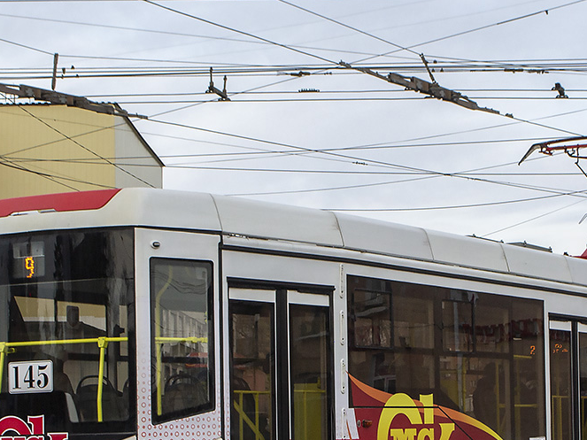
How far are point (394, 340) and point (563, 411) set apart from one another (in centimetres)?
303

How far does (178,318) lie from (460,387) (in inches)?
135

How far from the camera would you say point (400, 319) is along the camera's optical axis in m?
10.5

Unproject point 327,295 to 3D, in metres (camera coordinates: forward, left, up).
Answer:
(9.85, -0.28, -0.62)

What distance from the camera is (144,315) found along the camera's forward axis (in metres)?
8.58

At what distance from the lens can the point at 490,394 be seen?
451 inches

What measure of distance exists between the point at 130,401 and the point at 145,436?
266mm

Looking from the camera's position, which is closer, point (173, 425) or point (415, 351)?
point (173, 425)

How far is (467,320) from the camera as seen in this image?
11.3m

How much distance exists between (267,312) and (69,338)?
1572 millimetres

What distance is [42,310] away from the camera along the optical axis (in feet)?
28.9

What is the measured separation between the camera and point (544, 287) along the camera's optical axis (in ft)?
41.1

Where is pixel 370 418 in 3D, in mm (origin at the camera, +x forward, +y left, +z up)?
(10050, -655, -1689)

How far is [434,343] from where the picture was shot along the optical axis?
10.8m

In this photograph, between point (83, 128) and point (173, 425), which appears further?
point (83, 128)

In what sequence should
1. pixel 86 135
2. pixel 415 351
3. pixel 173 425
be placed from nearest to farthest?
pixel 173 425 → pixel 415 351 → pixel 86 135

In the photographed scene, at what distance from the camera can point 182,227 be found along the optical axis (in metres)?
8.90

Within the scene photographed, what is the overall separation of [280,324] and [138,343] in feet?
4.42

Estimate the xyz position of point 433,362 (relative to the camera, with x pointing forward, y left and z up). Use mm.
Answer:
(10741, -1273, -1297)

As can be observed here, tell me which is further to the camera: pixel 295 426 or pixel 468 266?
pixel 468 266

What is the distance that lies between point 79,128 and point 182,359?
1058 inches

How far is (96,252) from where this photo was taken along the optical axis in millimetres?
8758

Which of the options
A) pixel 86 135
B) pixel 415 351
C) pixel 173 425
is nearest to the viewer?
pixel 173 425
